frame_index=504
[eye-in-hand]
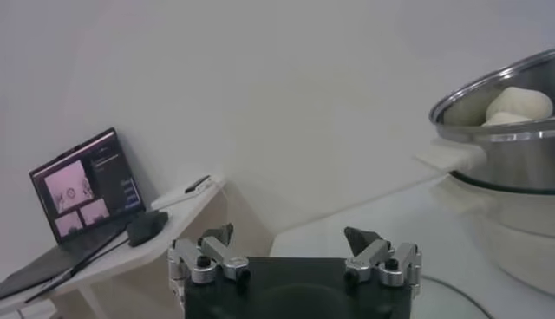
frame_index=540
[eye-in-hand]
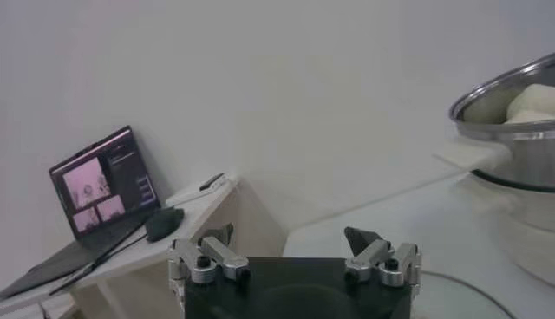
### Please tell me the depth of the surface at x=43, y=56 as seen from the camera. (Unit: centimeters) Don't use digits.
eighty centimetres

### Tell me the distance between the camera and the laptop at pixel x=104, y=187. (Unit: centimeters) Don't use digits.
eighty-five centimetres

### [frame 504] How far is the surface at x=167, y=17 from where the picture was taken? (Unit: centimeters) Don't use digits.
sixty-nine centimetres

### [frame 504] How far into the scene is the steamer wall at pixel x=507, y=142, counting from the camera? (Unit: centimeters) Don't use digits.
twenty-seven centimetres

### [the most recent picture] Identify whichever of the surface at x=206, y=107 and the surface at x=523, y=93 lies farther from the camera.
the surface at x=206, y=107

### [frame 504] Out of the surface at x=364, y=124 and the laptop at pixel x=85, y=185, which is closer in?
the surface at x=364, y=124

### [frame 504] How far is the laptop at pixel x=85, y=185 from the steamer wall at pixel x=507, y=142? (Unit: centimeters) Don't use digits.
ninety-seven centimetres

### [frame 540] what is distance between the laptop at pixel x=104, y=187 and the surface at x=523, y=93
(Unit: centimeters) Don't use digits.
ninety-nine centimetres

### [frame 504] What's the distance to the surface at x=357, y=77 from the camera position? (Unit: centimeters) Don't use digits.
sixty-five centimetres

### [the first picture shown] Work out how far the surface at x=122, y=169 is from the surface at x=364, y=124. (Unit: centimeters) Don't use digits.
sixty-six centimetres

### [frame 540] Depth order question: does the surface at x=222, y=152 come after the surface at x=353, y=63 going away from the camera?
yes

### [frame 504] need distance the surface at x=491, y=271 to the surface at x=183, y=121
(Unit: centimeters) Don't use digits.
seventy centimetres

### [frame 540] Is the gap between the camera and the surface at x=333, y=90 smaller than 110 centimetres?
yes

